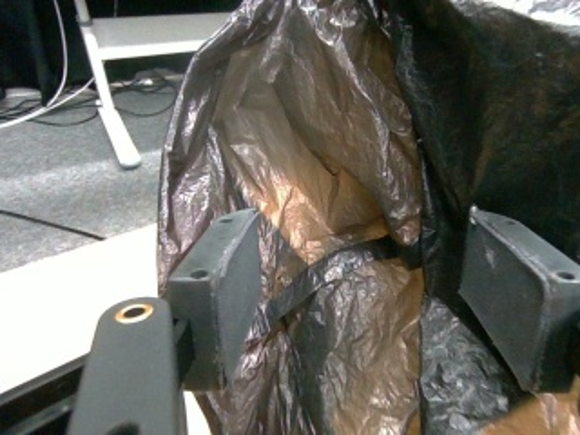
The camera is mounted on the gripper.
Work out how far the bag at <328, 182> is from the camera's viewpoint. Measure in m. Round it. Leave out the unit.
0.13
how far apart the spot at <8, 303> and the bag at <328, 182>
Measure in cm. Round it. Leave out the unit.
35
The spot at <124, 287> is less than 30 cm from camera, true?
No
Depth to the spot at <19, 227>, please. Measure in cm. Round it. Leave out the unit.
125
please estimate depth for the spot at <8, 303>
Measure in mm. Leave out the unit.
359
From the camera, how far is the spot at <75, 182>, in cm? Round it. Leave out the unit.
142
